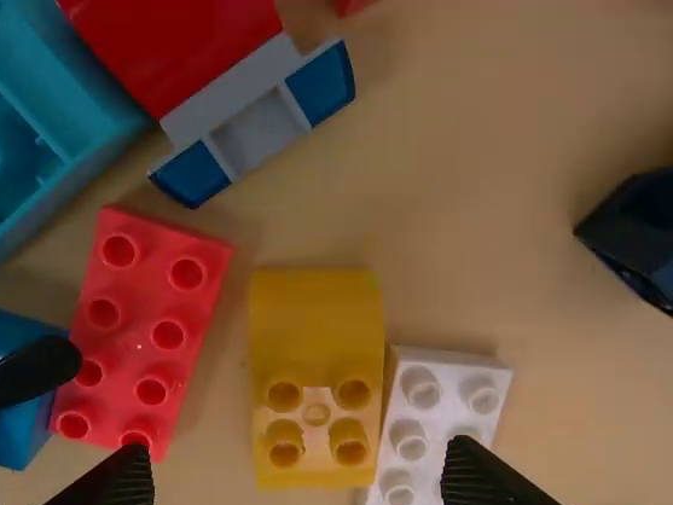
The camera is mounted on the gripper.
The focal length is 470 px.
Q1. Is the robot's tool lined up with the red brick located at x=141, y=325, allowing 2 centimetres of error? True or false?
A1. false

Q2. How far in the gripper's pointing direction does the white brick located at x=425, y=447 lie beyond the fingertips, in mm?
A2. approximately 28 millimetres

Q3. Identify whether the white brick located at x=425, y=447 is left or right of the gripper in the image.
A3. right

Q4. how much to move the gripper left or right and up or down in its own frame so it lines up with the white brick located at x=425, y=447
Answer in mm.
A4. right: 35 millimetres, then down: 22 millimetres

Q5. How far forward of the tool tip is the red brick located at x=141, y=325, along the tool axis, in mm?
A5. approximately 32 millimetres

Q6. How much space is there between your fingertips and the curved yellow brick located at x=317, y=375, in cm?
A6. approximately 2.4 centimetres

